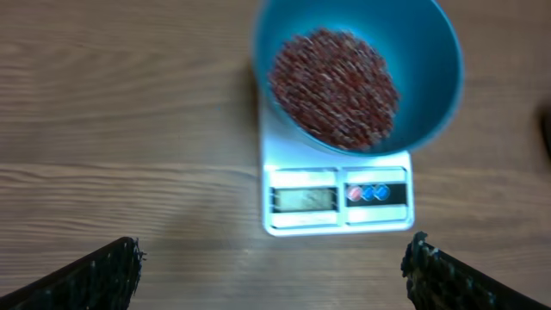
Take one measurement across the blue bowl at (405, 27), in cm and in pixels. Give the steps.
Physical span ≈ 16.4 cm
Edges: (256, 77), (462, 77)
Span in pixels = 462 - 256 = 206 px
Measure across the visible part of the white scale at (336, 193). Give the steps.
Physical span ≈ 15.5 cm
Edges: (261, 167), (410, 163)
Span in pixels = √((410 - 261)² + (167 - 163)²) = 149 px
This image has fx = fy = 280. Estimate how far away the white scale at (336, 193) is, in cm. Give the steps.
Distance from the camera = focal length · physical span / span in pixels = 280 · 15.5 / 149 = 29.1 cm
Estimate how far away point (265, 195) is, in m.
0.27
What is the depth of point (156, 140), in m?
0.28
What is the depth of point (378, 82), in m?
0.27
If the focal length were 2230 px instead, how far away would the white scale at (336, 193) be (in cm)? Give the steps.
Distance from the camera = focal length · physical span / span in pixels = 2230 · 15.5 / 149 = 232.0 cm
